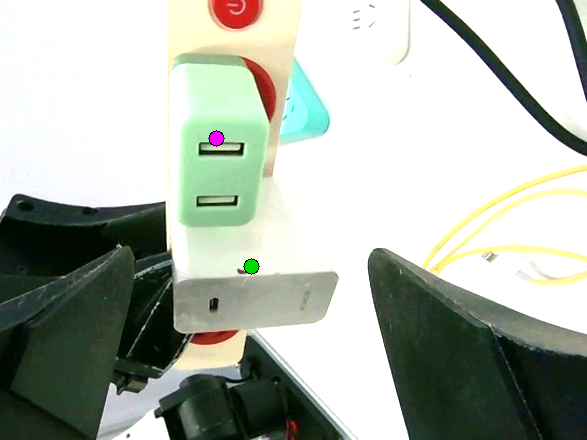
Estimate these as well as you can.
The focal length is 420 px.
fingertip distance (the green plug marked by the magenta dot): 5cm.
